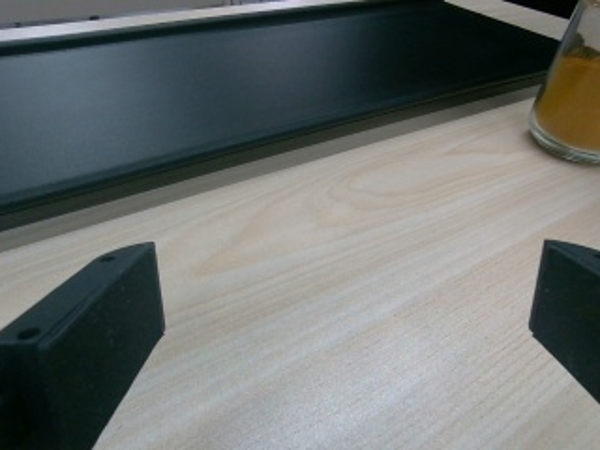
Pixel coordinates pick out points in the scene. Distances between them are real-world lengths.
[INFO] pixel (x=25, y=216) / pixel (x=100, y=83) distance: 0.103 meters
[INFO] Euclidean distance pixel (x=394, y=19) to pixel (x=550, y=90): 0.186 meters
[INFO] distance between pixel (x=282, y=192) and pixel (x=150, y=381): 0.092 meters
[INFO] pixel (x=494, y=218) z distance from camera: 0.168 meters
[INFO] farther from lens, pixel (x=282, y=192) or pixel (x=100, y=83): pixel (x=100, y=83)
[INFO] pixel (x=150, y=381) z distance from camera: 0.110 meters
